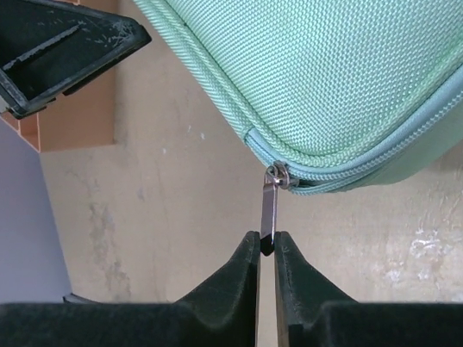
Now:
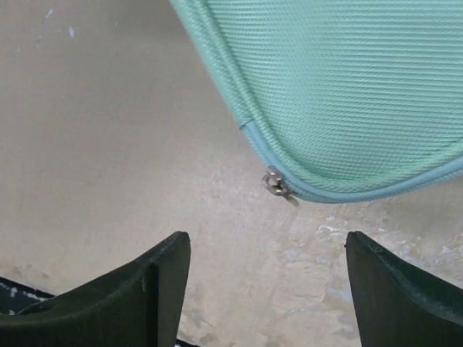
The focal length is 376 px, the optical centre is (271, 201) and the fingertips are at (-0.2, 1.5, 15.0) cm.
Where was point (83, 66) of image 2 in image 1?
[212, 157]
